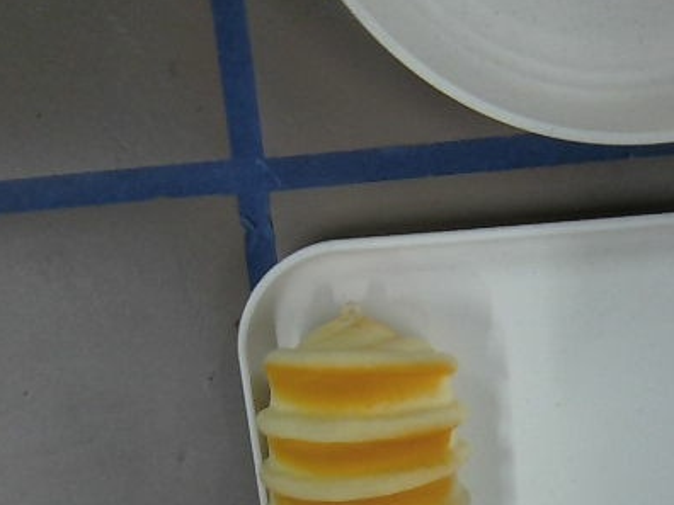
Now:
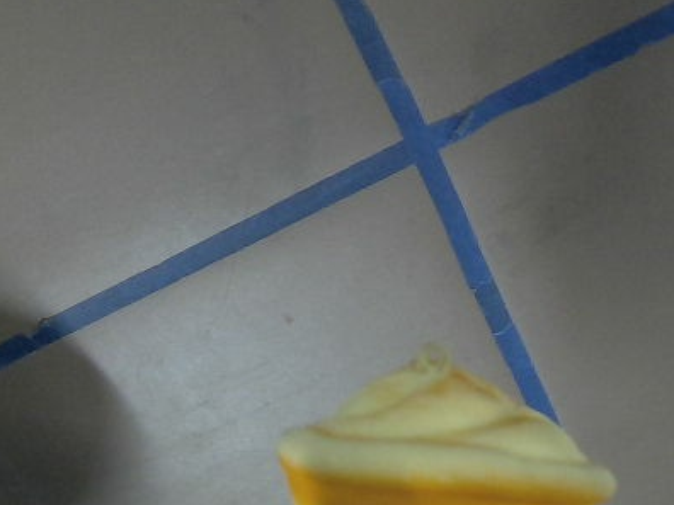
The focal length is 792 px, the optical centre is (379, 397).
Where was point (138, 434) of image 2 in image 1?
out of view
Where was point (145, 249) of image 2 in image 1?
out of view
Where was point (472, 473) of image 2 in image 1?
moved
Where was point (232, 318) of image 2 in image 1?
out of view
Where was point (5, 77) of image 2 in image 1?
out of view
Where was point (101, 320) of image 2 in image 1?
out of view
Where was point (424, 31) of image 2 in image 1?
out of view
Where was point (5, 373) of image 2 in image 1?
out of view
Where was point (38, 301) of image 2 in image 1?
out of view
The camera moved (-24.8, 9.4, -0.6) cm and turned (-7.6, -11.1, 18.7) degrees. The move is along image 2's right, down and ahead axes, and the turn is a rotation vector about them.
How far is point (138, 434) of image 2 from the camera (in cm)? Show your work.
Match in image 1: out of view, so can't triangulate
Estimated depth ≈ 37.0 cm
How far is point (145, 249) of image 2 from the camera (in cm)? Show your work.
Match in image 1: out of view, so can't triangulate
Estimated depth ≈ 32.8 cm
